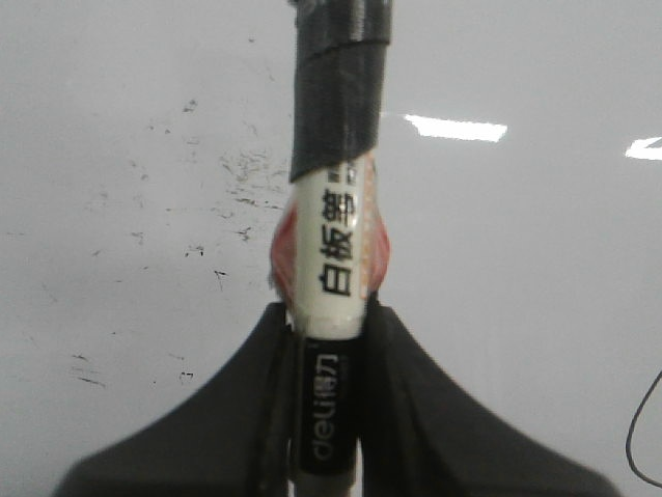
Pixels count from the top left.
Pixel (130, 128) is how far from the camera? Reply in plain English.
Pixel (130, 128) appears at a camera distance of 23.3 centimeters.
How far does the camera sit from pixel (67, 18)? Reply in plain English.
Measured from the camera, pixel (67, 18) is 22.2 centimeters away.
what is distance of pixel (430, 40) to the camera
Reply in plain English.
Measured from the camera, pixel (430, 40) is 23.5 centimeters away.
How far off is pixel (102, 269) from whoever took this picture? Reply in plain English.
The distance between the lens and pixel (102, 269) is 24.6 centimeters.
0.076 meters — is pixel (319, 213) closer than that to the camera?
No
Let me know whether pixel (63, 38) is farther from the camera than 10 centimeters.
Yes
